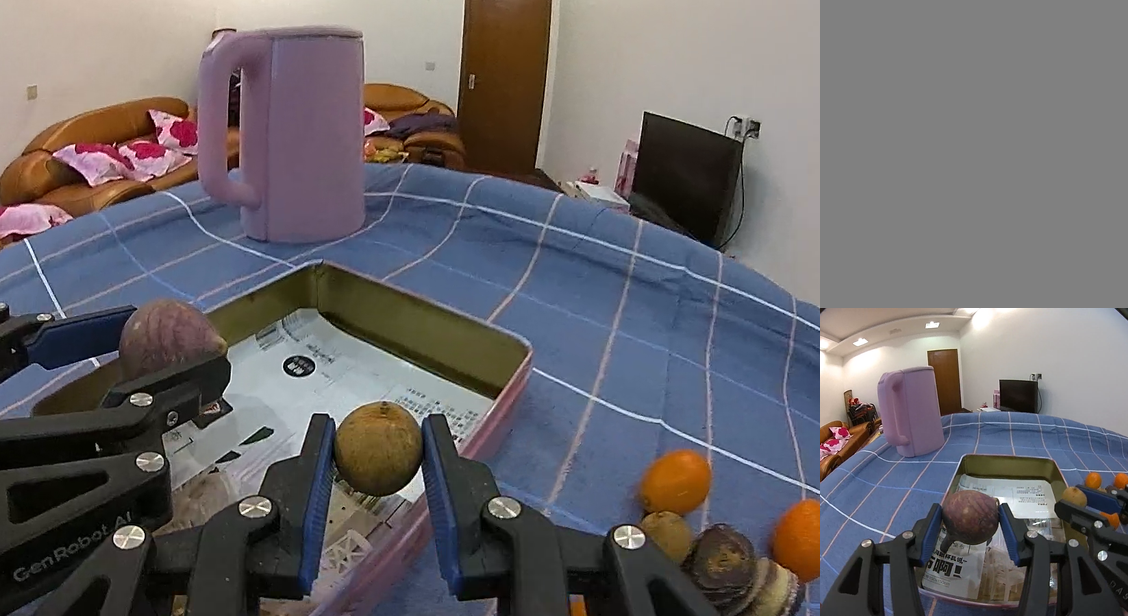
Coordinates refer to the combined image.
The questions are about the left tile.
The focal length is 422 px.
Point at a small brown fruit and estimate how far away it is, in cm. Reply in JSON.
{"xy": [378, 447], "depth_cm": 10.4}
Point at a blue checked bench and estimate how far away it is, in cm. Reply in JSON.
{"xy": [678, 325], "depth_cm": 28.3}
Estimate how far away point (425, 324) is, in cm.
23.5
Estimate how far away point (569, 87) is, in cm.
305.5
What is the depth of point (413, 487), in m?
0.175
